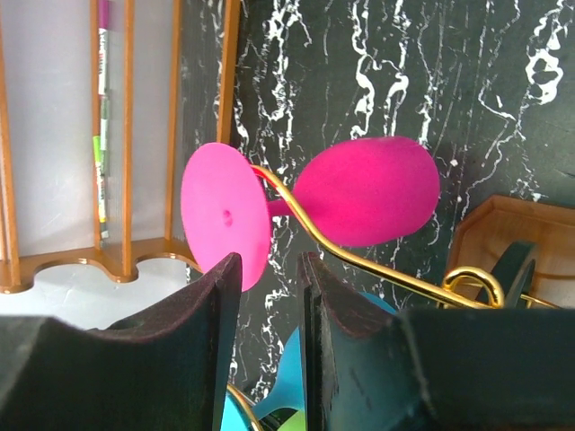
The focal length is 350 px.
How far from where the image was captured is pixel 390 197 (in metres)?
0.227

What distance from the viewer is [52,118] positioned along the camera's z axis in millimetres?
549

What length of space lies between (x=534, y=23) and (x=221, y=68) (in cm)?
42.7

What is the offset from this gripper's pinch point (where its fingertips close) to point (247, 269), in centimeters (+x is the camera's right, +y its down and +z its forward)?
(-1.1, 0.8, 2.0)

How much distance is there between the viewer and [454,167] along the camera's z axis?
1.141 feet

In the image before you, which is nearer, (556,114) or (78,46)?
(556,114)

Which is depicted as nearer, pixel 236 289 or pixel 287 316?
pixel 236 289

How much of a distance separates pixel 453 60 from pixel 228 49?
0.335m

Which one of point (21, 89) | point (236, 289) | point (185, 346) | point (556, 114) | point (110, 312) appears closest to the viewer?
point (185, 346)

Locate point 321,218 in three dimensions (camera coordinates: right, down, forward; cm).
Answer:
(2.0, 0.0, 21.6)

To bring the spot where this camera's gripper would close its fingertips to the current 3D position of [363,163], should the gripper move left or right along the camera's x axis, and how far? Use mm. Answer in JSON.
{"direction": "right", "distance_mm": 56}

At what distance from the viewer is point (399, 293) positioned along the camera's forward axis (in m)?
0.407

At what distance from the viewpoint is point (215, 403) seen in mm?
102

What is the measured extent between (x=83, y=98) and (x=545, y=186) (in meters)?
0.641

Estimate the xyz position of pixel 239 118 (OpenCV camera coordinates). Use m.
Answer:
(-0.077, -0.159, 0.557)

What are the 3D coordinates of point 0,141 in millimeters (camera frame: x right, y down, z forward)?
(-354, -95, 430)

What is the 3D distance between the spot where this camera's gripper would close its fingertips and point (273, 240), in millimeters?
390

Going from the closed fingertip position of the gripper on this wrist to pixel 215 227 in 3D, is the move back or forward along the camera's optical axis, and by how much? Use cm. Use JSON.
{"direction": "forward", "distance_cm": 4.1}

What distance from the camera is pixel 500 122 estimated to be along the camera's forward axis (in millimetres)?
315

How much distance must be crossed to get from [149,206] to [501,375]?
72.1cm

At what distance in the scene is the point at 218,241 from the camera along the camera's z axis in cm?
18.9

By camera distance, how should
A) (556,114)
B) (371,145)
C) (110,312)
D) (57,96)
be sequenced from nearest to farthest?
(371,145) < (556,114) < (57,96) < (110,312)

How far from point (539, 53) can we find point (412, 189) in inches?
7.02

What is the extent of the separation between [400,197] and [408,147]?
48 mm

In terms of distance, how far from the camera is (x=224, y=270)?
0.121 metres

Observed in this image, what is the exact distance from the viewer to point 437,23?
0.340 meters

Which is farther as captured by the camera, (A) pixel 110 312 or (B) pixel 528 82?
(A) pixel 110 312
